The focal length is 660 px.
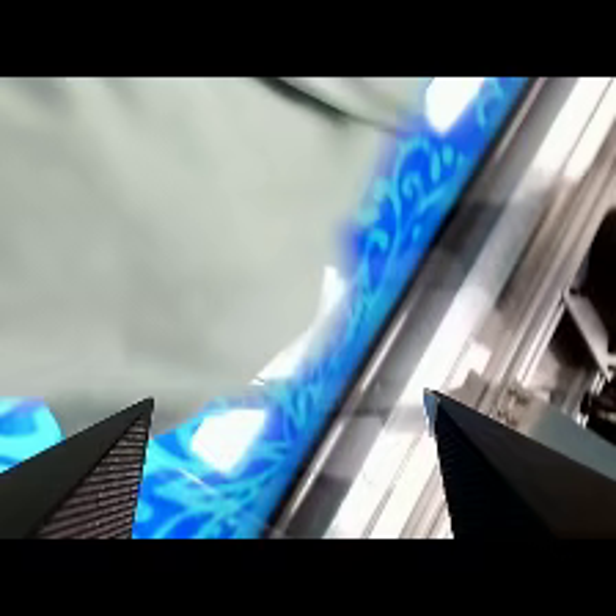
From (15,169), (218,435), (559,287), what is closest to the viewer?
(15,169)

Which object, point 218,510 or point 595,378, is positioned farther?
point 595,378

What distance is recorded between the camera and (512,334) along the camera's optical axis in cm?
53.4

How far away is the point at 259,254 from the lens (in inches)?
13.99

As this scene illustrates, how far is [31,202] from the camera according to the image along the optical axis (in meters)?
0.27

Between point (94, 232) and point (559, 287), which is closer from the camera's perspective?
point (94, 232)

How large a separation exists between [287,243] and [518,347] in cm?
25.2

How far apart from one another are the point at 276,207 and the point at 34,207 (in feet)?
0.43

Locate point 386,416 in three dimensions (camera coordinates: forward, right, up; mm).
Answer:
(448, 67, -67)

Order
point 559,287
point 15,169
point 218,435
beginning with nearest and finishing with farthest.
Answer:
point 15,169 < point 218,435 < point 559,287

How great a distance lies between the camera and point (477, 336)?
19.88 inches

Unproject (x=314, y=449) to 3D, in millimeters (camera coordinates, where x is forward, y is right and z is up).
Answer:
(420, 18, -83)

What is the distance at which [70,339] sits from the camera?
287 millimetres

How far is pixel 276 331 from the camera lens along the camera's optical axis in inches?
14.78

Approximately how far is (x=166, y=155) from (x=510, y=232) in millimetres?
307

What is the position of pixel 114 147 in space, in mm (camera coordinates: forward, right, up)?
(286, -75, 74)

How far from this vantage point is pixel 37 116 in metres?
0.26

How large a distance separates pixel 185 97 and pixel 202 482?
201 millimetres

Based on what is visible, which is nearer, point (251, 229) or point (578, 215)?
point (251, 229)

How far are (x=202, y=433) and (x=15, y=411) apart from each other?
4.09 inches

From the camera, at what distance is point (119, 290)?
0.990 ft

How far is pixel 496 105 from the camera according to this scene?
48.0cm

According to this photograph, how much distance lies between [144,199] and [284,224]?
8.9cm
